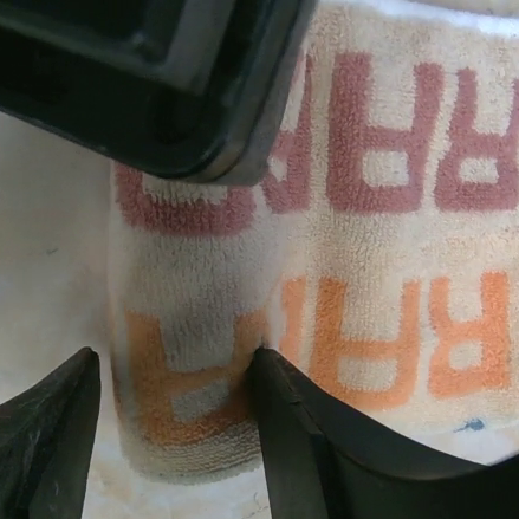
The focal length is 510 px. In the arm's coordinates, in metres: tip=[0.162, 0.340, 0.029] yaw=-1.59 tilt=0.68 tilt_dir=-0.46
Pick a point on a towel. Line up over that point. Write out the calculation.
Towel: at (382, 263)
Going straight down, the gripper lands at: (179, 357)
Error right in the picture ≈ 0.061 m
Error up in the picture ≈ 0.026 m
Picture right, in the arm's axes = (cos(yaw), sin(yaw)) = (cos(-1.59), sin(-1.59)) = (-0.019, -1.000)
Picture up, in the arm's axes = (-sin(yaw), cos(yaw)) = (1.000, -0.019)
Move = error right * picture right + error up * picture up = 0.061 * (-0.019, -1.000) + 0.026 * (1.000, -0.019) = (0.025, -0.061) m
Goal = tip + move = (0.162, 0.340) + (0.025, -0.061) = (0.187, 0.279) m
Length of the move = sqrt(0.025^2 + (-0.061)^2) = 0.066 m
Lined up already (within 0.02 m)? 0.066 >= 0.02, so no
